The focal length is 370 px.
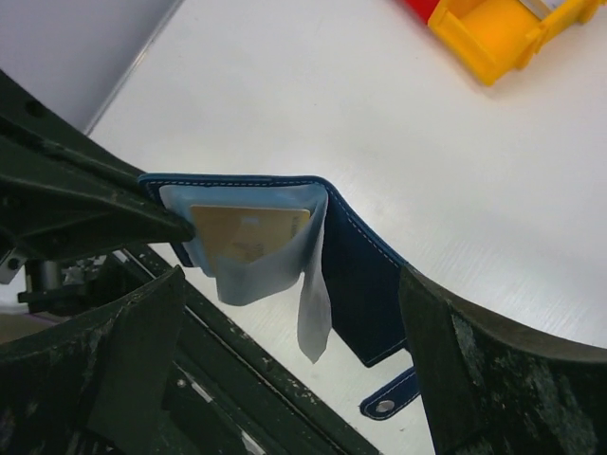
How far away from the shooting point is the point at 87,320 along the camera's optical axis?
9.5 centimetres

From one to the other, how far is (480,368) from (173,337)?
4.04 inches

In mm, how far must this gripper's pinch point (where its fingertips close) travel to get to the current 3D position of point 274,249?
43

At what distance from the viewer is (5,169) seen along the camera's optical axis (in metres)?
0.15

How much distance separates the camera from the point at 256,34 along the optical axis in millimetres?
588

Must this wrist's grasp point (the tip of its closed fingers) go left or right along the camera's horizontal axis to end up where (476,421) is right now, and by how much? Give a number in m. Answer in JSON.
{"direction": "right", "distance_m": 0.044}

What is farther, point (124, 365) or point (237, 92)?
point (237, 92)

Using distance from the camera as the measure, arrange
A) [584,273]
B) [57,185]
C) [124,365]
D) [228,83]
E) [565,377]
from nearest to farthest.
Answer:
[565,377]
[124,365]
[57,185]
[584,273]
[228,83]

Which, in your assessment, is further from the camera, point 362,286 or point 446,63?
point 446,63

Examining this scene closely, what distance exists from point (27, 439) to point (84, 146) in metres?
0.14

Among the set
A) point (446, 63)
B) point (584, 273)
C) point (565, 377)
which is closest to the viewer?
point (565, 377)

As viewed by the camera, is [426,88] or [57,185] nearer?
[57,185]

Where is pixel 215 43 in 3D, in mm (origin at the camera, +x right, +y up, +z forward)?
(-148, 307, 608)

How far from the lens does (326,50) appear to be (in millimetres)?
548

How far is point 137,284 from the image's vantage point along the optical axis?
55.9 cm

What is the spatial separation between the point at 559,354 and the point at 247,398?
1.585 ft

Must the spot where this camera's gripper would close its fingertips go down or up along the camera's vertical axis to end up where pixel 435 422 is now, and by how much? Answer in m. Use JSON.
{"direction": "down", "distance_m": 0.037}

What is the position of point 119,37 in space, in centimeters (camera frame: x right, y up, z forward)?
(-32.9, 33.8, 64.8)

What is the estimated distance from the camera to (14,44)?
0.54 meters

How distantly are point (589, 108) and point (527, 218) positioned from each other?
0.15 m

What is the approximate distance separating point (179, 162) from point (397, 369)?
0.43 metres

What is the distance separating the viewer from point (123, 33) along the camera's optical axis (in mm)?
651

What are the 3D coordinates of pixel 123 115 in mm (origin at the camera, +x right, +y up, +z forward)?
(-314, 197, 635)

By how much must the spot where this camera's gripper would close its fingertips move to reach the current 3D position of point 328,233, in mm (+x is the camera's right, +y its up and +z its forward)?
(17, 18, 30)

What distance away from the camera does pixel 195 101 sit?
597mm

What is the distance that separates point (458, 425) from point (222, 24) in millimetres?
673

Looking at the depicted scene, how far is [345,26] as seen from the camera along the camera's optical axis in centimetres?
54.7
